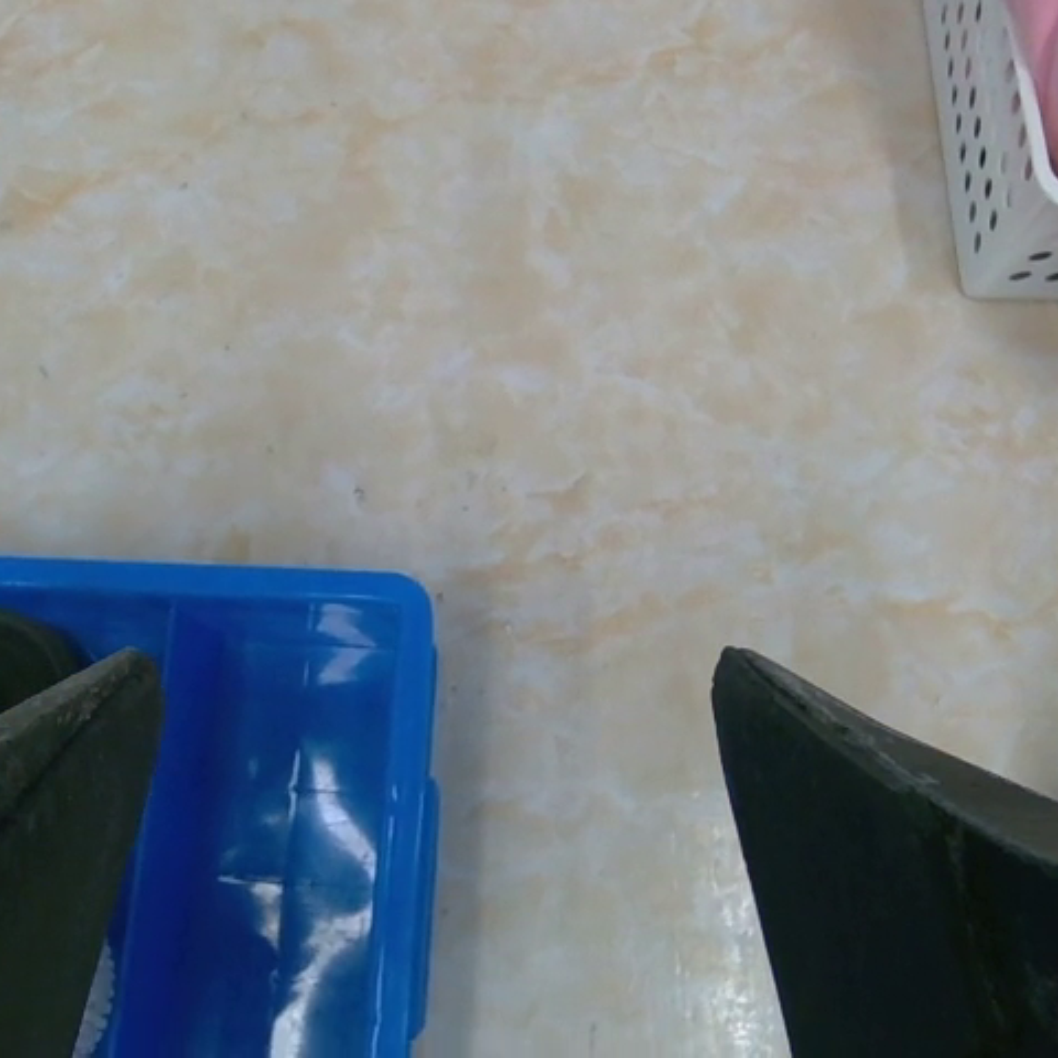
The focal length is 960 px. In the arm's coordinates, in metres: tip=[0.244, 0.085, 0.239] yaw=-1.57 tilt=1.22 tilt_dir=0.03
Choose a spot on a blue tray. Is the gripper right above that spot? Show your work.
Blue tray: pixel (270, 931)
Spot straight below the gripper: (491, 792)
Error right in the picture ≈ -0.083 m
Error up in the picture ≈ -0.050 m
Picture right, in the arm's axes = (cos(yaw), sin(yaw)) = (cos(-1.57), sin(-1.57)) = (0.001, -1.000)
Picture up, in the arm's axes = (-sin(yaw), cos(yaw)) = (1.000, 0.001)
Move = error right · picture right + error up · picture up = -0.083 · (0.001, -1.000) + (-0.050) · (1.000, 0.001) = (-0.050, 0.083) m
Goal = tip + move = (0.244, 0.085) + (-0.050, 0.083) = (0.194, 0.168) m
Distance to move = √((-0.050)² + 0.083²) = 0.097 m
Lined up (within 0.02 m)? 0.097 ≥ 0.02, so no
